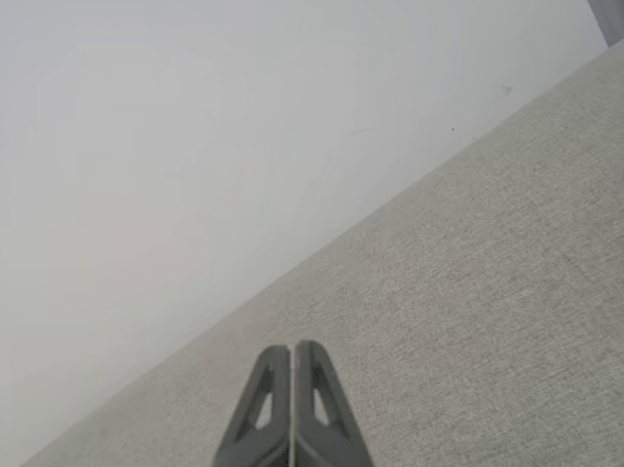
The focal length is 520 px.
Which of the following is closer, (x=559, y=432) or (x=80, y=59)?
(x=559, y=432)

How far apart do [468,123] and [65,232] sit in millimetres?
426

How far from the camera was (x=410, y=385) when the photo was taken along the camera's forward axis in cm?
25.3

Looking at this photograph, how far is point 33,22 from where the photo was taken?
0.45 m

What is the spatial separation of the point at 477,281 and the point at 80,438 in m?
0.40

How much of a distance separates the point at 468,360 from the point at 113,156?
1.289 ft

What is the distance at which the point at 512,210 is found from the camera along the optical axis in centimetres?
30.5

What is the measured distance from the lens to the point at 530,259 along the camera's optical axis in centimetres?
26.6

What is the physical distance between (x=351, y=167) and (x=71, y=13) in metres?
0.30

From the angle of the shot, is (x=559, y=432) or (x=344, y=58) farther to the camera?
(x=344, y=58)

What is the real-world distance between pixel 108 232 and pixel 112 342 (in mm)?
132

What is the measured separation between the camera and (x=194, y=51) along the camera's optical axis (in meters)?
0.48

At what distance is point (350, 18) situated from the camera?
0.50m

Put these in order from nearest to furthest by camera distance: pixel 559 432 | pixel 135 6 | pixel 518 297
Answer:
pixel 559 432 < pixel 518 297 < pixel 135 6

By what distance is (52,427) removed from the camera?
597 millimetres

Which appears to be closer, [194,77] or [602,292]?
[602,292]

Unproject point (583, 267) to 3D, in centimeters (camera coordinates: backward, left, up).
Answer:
(-24.4, -12.4, -1.6)

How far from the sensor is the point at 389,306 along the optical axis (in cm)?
30.7

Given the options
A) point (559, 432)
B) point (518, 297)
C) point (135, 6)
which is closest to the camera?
point (559, 432)

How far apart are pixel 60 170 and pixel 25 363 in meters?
0.23

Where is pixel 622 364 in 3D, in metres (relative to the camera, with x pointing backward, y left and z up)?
(-0.200, -0.117, -0.050)

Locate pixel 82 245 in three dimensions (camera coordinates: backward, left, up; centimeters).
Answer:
(-52.5, 23.5, -1.2)

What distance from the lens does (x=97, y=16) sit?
46.0 cm
